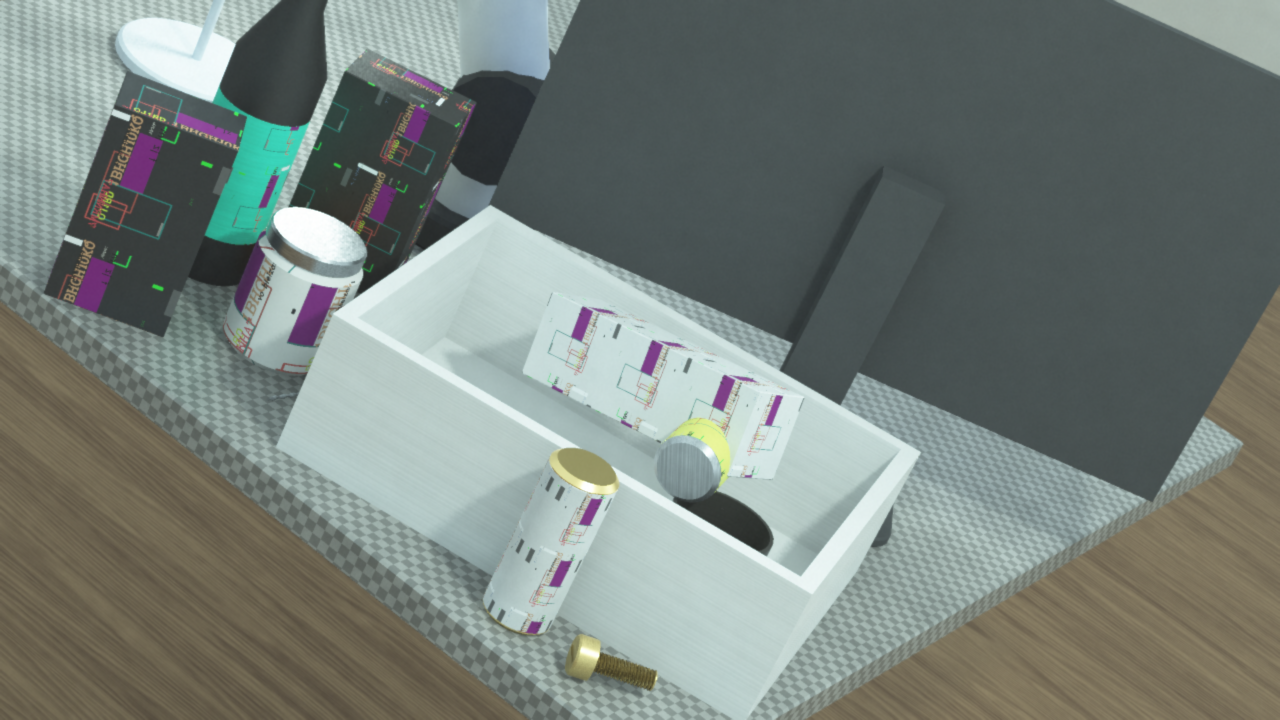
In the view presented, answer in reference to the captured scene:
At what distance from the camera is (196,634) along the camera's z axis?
10.662 feet

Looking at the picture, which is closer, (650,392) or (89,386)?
(650,392)

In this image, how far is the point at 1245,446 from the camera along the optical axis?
483.5 centimetres

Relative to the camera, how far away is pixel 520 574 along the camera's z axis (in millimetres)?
2191

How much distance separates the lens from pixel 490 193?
267.2cm

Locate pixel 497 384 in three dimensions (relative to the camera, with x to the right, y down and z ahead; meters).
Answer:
(-0.115, 0.020, 2.515)

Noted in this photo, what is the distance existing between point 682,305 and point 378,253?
360mm

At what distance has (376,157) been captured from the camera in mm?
2507

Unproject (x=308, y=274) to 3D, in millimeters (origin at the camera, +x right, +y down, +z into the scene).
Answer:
(-250, -64, 2346)

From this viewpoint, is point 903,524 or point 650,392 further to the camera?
point 903,524

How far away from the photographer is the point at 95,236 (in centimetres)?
232.3

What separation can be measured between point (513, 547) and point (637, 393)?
0.205m

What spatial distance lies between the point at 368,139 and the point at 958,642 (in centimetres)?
163.2

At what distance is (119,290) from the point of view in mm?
2344

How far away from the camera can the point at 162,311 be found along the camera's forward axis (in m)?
2.353

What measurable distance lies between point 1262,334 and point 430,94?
3030 mm

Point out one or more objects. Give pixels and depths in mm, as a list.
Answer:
- monitor [932,200]: 2468 mm
- bolt [605,664]: 2190 mm

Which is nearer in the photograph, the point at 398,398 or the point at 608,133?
the point at 398,398
